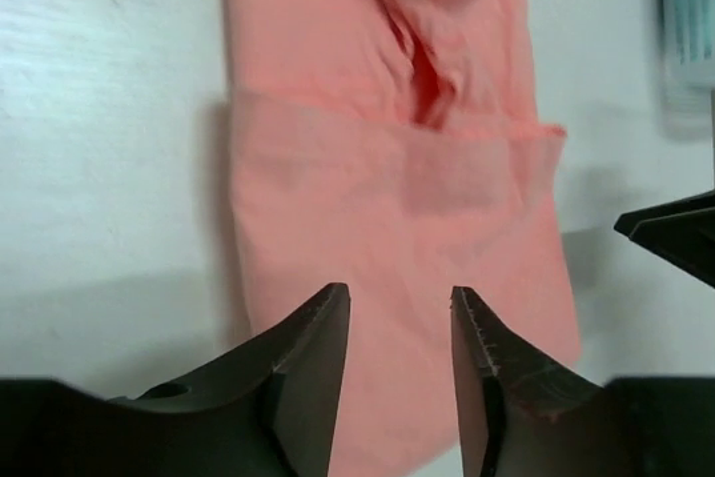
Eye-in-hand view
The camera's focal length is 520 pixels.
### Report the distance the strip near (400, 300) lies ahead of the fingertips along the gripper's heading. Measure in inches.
2.6 inches.

